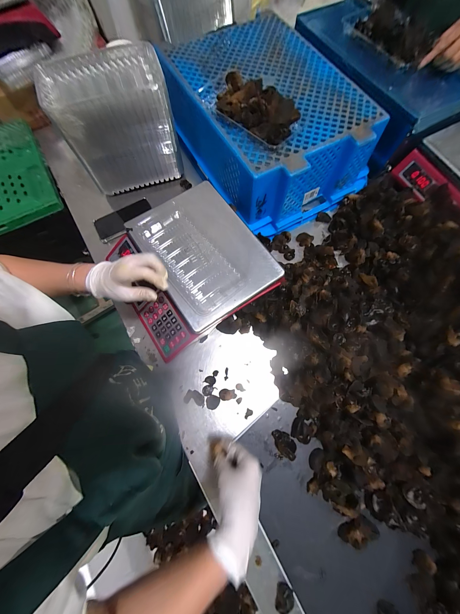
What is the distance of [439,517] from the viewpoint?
36.7 cm

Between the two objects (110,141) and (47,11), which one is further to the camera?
(47,11)

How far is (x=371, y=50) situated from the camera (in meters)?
0.579

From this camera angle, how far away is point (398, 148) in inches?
23.77

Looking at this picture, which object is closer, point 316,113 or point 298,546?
point 298,546

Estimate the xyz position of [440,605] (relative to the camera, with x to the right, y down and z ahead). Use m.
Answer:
(0.347, 0.489, 0.352)

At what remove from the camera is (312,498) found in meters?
0.406

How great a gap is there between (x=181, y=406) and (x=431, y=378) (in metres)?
0.496

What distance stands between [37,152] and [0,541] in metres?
0.945

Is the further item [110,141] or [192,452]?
[110,141]

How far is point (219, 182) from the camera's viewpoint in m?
0.598

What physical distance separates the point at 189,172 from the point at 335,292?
0.542 metres

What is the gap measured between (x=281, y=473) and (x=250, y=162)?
634 mm

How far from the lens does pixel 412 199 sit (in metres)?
0.593

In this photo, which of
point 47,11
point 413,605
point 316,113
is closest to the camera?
point 413,605

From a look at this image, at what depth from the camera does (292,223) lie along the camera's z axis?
0.576 meters

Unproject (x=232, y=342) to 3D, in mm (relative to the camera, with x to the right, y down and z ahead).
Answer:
(7, 82, 501)

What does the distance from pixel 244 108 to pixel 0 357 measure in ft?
1.922

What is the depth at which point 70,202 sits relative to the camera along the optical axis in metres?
0.633

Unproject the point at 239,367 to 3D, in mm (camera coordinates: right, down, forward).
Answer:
(21, 135, 480)

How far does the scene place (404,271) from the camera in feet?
1.608

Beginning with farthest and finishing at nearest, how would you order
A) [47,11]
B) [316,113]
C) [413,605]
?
[47,11] → [316,113] → [413,605]

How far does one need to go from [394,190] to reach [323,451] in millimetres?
718
